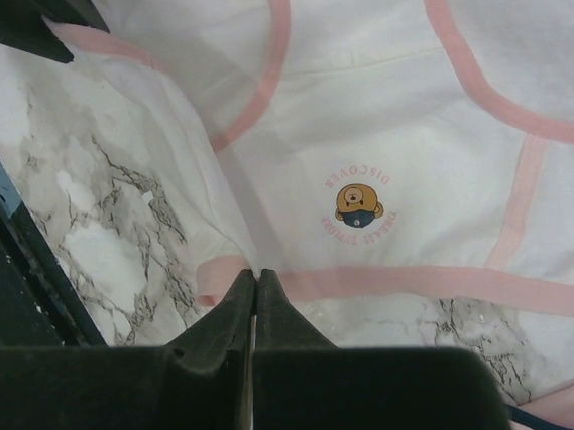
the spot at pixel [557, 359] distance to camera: 20.1 centimeters.
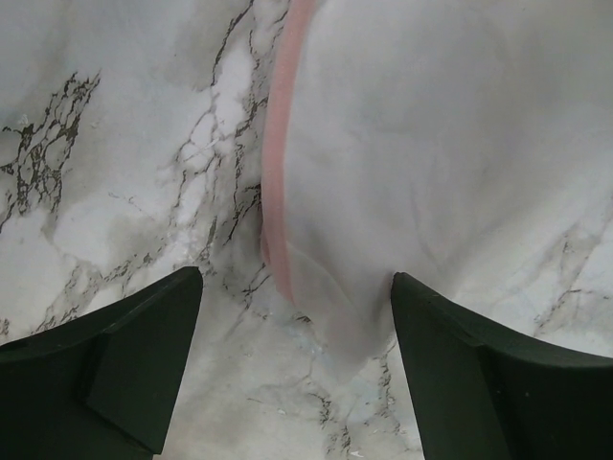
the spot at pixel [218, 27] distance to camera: 14.5 centimeters.
